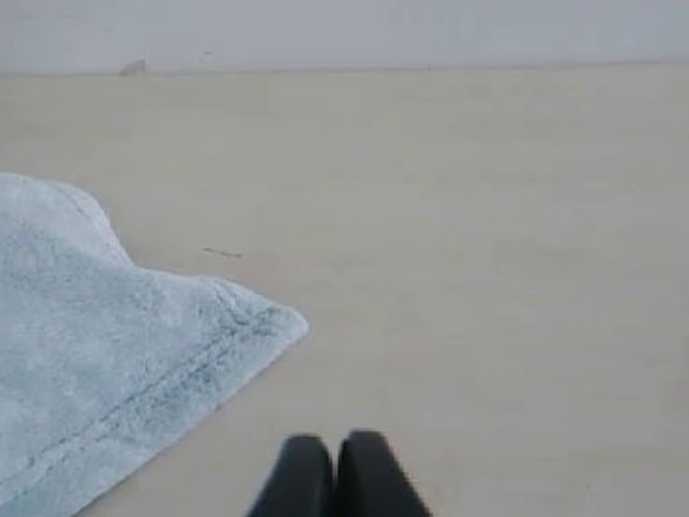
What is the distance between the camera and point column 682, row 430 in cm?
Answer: Approx. 37.0 centimetres.
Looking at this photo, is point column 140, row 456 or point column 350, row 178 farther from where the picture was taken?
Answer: Point column 350, row 178.
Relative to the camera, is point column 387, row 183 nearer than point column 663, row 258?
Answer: No.
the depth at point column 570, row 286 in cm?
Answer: Approx. 45.1 centimetres.
